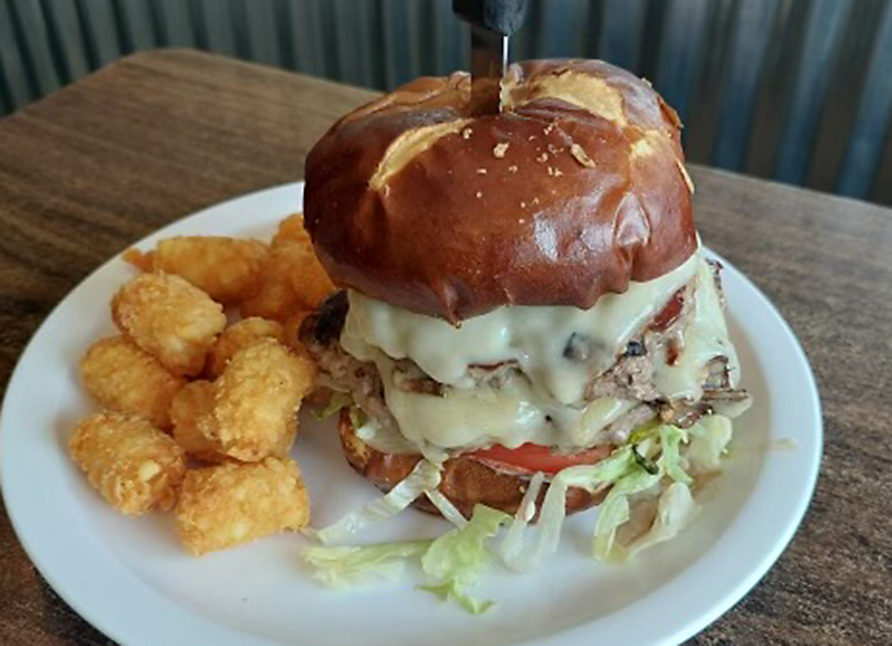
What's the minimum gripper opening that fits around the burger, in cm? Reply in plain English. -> Probably around 11.6 cm.
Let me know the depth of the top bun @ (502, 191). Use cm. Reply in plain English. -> Estimated at 43.1 cm.
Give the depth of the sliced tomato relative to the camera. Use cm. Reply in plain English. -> That's 47.5 cm.
